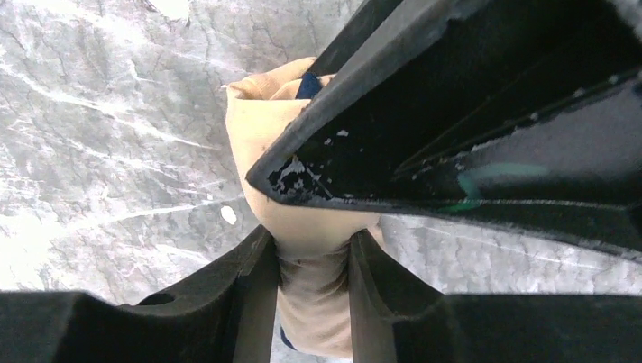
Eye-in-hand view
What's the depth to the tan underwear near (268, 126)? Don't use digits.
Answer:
ten centimetres
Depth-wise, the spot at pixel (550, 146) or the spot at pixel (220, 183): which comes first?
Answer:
the spot at pixel (550, 146)
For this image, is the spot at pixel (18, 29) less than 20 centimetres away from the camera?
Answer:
yes
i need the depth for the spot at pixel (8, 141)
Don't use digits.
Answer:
fourteen centimetres
